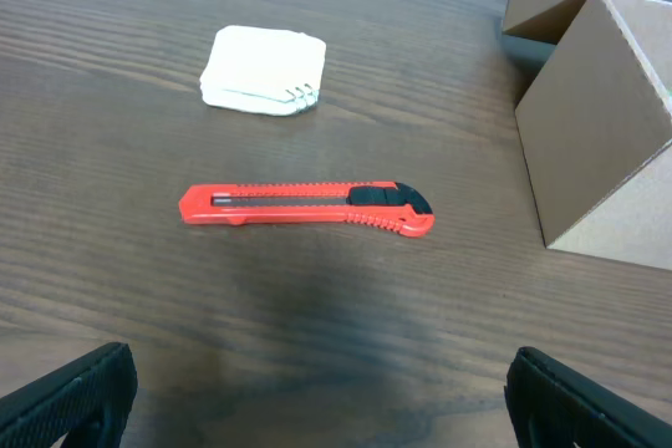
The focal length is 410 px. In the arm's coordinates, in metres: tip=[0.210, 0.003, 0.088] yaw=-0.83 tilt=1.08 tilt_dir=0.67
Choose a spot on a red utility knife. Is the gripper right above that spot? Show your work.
Red utility knife: at (386, 205)
Going straight down, the gripper lands at: (286, 432)
Gap right in the image: about 0.052 m
Gap up in the image: about 0.121 m
Image right, in the arm's axes = (cos(yaw), sin(yaw)) = (cos(-0.83), sin(-0.83)) = (0.675, -0.738)
Image up, in the arm's axes = (-sin(yaw), cos(yaw)) = (0.738, 0.675)
Move = gap right * image right + gap up * image up = 0.052 * (0.675, -0.738) + 0.121 * (0.738, 0.675) = (0.124, 0.043) m
New position = tip + move = (0.210, 0.003) + (0.124, 0.043) = (0.334, 0.046) m
Length of the move = sqrt(0.124^2 + 0.043^2) = 0.131 m
Lined up (within 0.02 m)? 0.131 >= 0.02, so no
